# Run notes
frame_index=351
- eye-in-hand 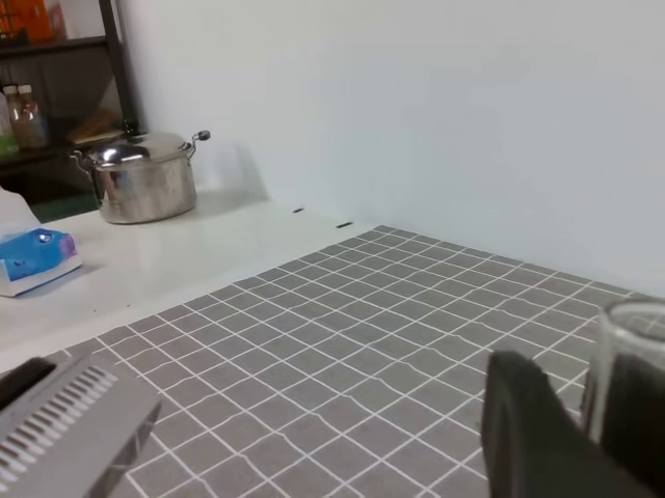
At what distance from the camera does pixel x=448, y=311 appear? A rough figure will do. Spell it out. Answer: Seventy-four centimetres
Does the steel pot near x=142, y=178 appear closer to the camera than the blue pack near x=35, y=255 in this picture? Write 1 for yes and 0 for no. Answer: 0
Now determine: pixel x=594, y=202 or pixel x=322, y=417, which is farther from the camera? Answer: Pixel x=594, y=202
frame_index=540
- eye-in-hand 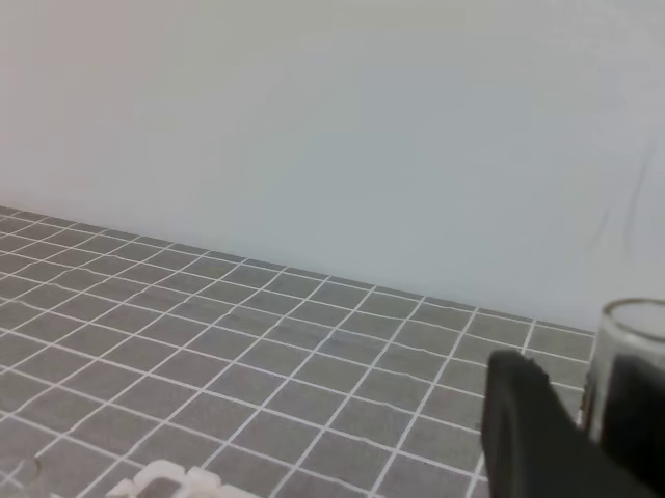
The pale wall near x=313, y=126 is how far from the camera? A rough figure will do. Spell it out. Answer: Fifty-seven centimetres
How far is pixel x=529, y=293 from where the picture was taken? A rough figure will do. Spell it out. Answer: Fifty-four centimetres
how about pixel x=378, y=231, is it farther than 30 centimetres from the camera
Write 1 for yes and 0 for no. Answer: 1
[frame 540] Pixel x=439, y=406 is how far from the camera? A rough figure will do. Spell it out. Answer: Forty-three centimetres
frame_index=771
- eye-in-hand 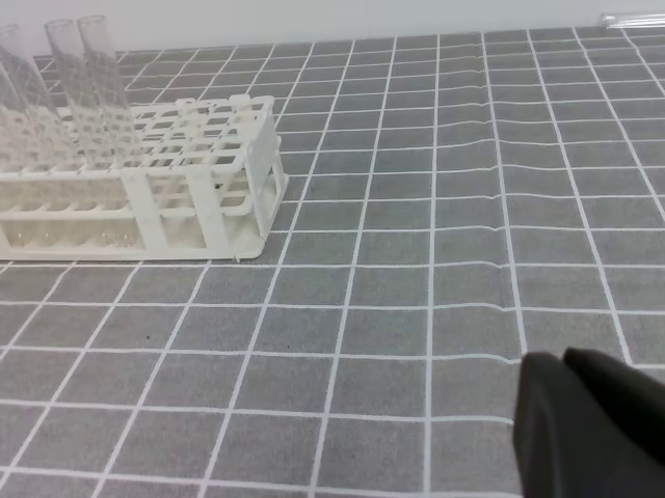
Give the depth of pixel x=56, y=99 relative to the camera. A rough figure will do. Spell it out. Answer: Sixty-nine centimetres
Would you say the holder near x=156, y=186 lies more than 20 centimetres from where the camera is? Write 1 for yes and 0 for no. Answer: 1
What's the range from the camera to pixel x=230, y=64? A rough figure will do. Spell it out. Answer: Seventy-two centimetres
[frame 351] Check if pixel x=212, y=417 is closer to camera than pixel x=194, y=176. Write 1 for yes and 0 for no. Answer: 1
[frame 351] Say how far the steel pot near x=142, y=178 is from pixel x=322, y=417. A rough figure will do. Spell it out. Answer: Seventy-six centimetres
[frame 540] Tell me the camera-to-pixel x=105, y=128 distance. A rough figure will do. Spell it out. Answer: Sixty-nine centimetres
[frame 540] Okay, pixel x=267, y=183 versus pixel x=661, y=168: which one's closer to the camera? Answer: Pixel x=661, y=168
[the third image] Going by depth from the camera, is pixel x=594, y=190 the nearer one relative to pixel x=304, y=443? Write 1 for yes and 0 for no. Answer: 0
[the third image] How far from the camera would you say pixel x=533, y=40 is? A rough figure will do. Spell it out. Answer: Sixty-eight centimetres
